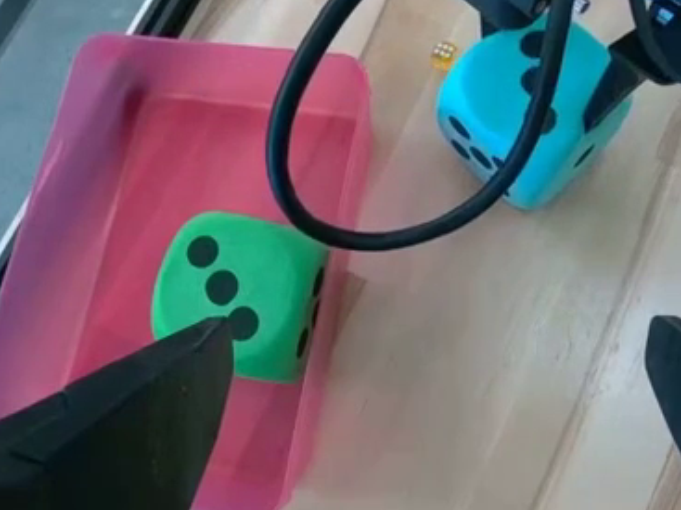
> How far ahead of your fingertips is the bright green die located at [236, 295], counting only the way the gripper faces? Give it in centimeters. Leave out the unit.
17.5
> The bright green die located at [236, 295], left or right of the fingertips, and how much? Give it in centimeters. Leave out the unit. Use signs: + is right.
-8.7
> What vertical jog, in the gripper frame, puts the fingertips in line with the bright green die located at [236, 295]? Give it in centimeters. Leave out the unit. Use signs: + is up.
-7.6
